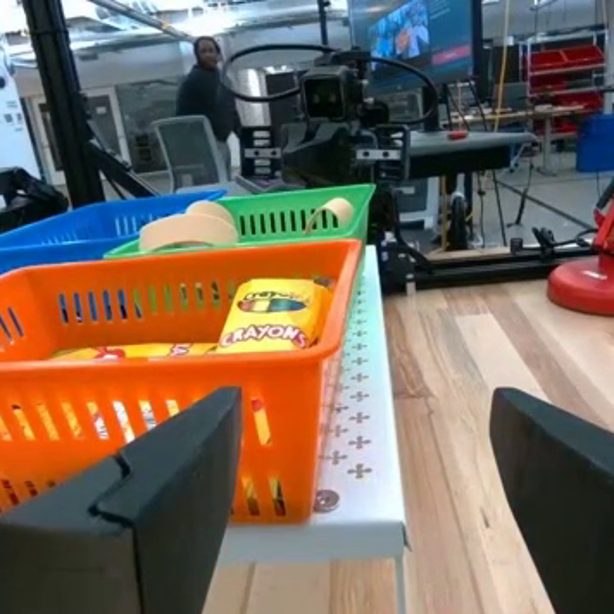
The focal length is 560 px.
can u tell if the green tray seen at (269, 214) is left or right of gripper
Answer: left
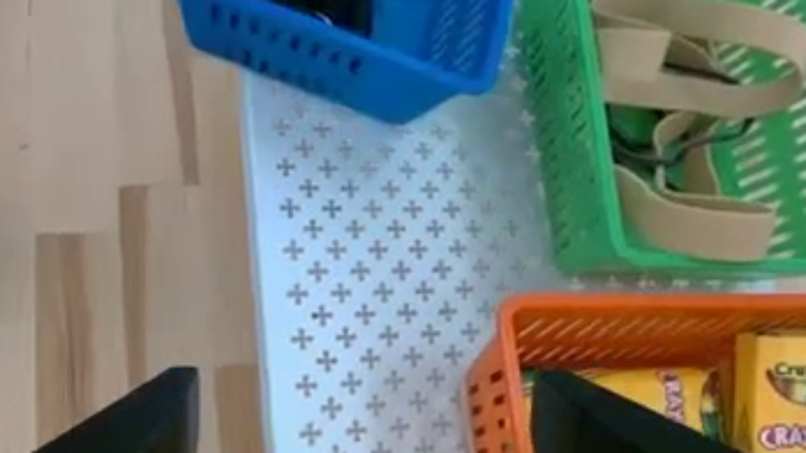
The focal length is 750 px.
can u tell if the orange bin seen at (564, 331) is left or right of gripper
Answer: right
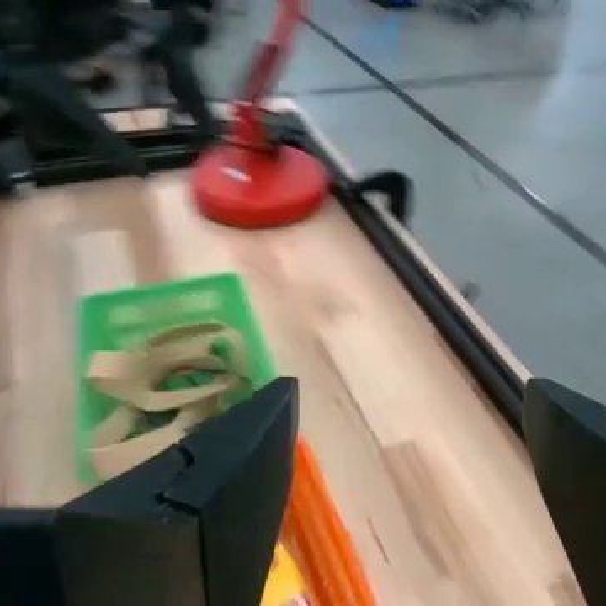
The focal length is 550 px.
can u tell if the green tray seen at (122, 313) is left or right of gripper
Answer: left
